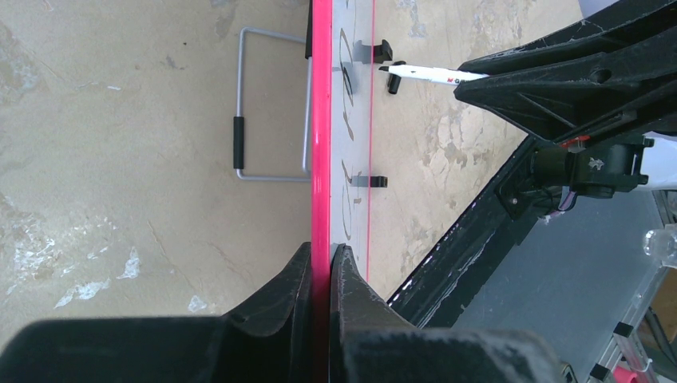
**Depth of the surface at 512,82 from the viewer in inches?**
8.3

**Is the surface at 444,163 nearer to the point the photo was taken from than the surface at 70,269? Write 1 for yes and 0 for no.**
0

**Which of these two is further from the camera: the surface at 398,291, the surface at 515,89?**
surface at 398,291

